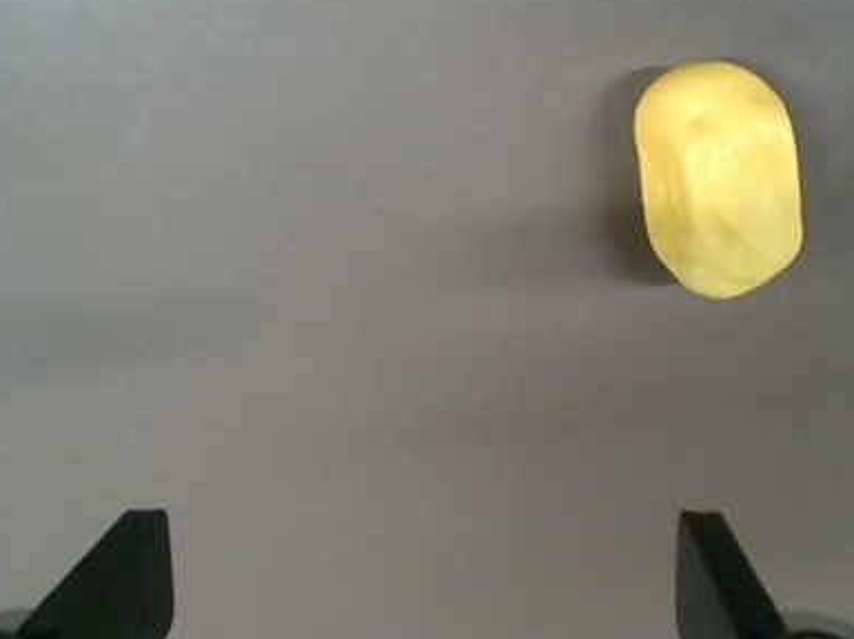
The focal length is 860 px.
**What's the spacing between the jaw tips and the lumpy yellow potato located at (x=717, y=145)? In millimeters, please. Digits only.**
183

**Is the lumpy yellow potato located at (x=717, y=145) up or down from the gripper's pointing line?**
up

